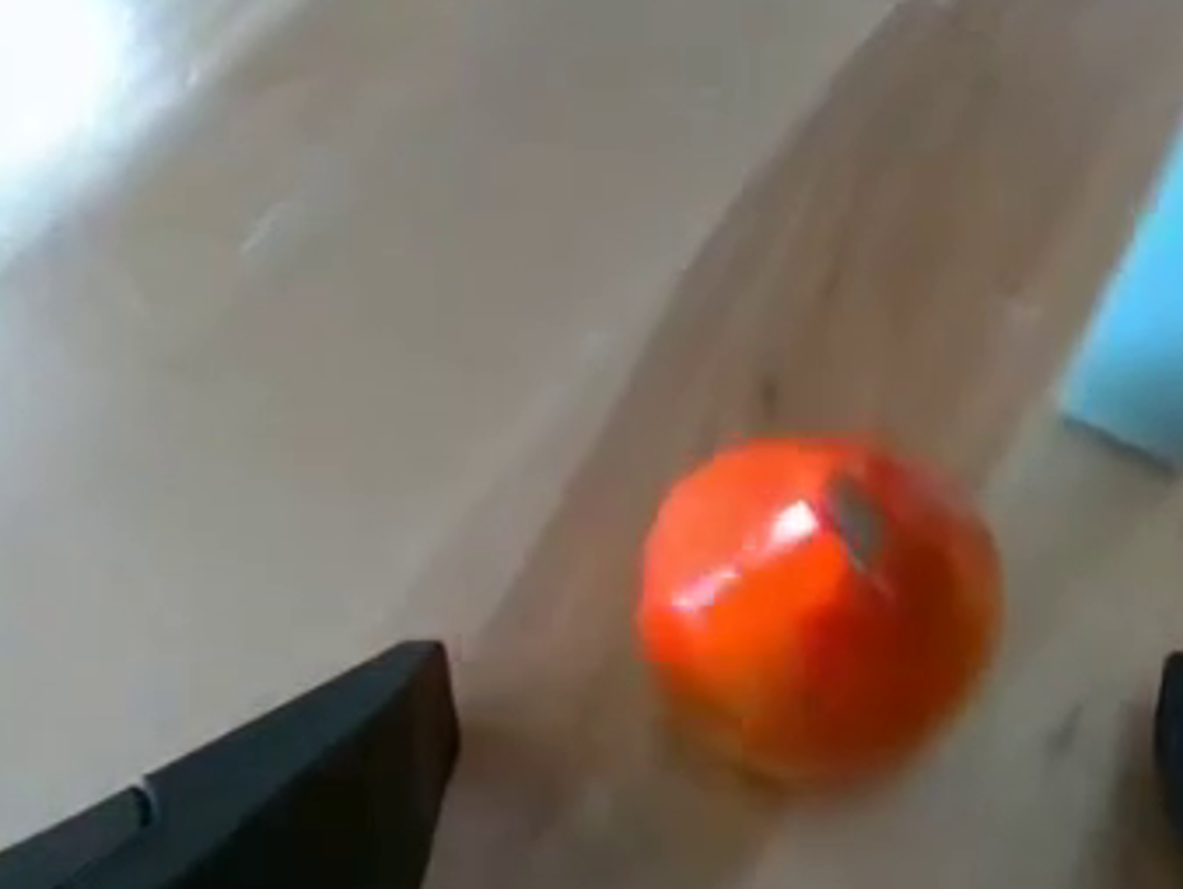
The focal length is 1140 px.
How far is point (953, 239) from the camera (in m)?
0.13
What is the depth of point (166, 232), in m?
0.13
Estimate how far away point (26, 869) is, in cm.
6.4
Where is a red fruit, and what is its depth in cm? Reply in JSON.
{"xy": [817, 607], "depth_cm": 8.9}
